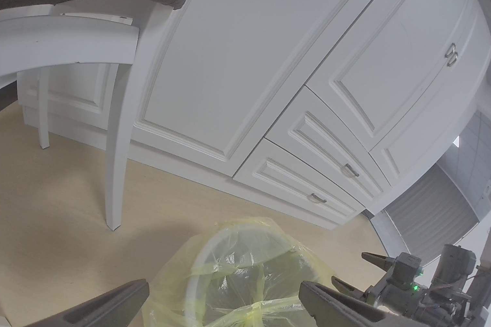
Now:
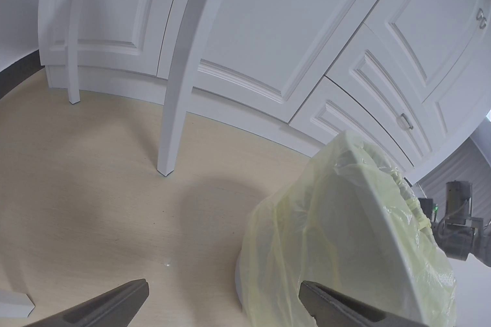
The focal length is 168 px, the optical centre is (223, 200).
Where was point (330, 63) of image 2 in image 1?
[269, 126]
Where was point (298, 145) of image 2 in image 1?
[244, 194]
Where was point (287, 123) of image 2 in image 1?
[231, 177]
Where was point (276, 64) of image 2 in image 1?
[218, 128]
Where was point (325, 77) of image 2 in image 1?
[264, 138]
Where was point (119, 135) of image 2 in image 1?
[79, 188]
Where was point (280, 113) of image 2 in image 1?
[224, 169]
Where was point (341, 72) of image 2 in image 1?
[280, 134]
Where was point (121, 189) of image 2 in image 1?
[76, 240]
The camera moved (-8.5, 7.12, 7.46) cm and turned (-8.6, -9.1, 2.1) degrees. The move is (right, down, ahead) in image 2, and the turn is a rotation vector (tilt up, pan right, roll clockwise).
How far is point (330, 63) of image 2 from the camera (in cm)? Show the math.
In image 1: (269, 126)
Lens distortion: too large to triangulate
Depth by eye ≈ 30.4 cm
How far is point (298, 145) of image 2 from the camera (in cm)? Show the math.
In image 1: (244, 194)
Lens distortion: too large to triangulate
Depth by eye ≈ 55.5 cm
